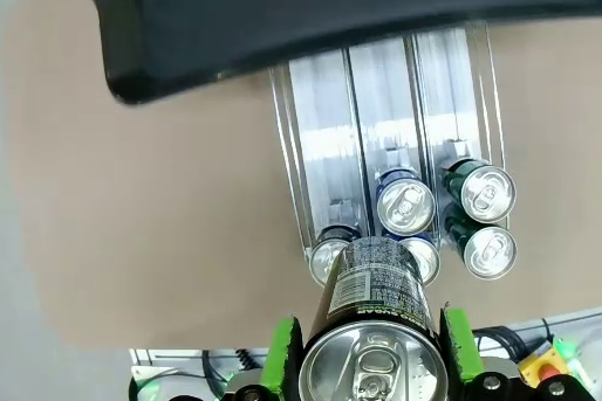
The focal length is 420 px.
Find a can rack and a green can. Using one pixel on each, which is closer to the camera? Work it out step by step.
Can rack: pixel (408, 102), depth ≈ 48.2 cm
Green can: pixel (481, 187), depth ≈ 36.6 cm
Depths: 36.6 < 48.2
Closer to the camera: green can
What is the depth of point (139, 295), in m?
0.57
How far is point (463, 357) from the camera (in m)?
0.11
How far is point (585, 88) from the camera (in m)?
0.47
